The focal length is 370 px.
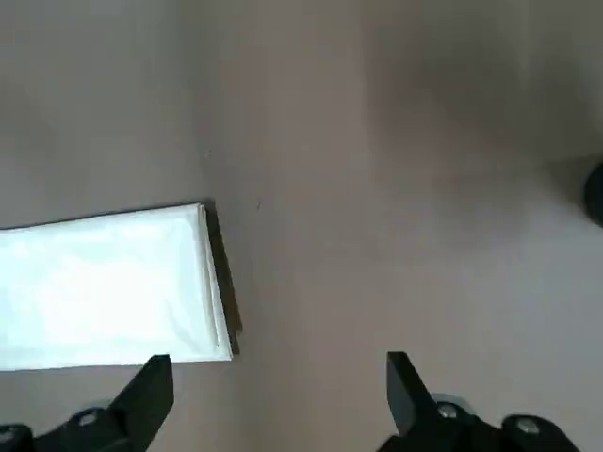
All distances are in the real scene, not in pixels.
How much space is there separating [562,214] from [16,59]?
0.781 meters

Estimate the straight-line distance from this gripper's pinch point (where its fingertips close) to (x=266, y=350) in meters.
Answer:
0.422

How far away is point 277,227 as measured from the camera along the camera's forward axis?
51.3 cm

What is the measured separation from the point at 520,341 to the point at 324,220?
30.7 cm

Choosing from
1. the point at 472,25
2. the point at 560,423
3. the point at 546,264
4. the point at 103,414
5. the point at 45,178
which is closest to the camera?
the point at 103,414

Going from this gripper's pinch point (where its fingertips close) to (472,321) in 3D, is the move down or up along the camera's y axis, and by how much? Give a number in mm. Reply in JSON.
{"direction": "down", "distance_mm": 72}

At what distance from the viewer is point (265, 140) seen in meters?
0.493

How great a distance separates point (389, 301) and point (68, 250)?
50.0 cm

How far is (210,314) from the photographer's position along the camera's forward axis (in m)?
0.537

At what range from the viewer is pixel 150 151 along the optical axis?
0.526 meters

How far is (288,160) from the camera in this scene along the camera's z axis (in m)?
0.492

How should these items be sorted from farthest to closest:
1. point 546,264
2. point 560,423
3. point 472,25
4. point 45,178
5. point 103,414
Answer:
point 45,178
point 560,423
point 546,264
point 472,25
point 103,414

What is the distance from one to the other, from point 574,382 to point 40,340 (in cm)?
82.0

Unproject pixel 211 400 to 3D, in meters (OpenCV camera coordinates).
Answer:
(-0.148, 0.281, 0.589)

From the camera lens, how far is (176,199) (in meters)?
0.534

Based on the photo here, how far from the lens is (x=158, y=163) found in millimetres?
527

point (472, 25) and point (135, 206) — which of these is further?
point (135, 206)

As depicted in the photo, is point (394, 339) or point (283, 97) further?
point (394, 339)

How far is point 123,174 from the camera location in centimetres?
54.2

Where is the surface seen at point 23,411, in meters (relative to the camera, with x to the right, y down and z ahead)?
(-0.513, 0.339, 0.666)

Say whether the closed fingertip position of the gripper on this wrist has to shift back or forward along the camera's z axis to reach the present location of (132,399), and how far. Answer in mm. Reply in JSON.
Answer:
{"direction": "back", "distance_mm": 47}

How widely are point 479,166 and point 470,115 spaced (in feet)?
0.207

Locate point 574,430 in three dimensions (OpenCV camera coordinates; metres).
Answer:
(0.367, 0.275, 0.491)

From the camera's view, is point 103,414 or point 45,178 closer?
point 103,414

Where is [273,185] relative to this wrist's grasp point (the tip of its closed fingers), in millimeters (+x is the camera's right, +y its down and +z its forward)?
(-31, -113, 347)

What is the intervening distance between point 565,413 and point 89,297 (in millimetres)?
719

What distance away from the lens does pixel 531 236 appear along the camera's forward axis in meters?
0.455
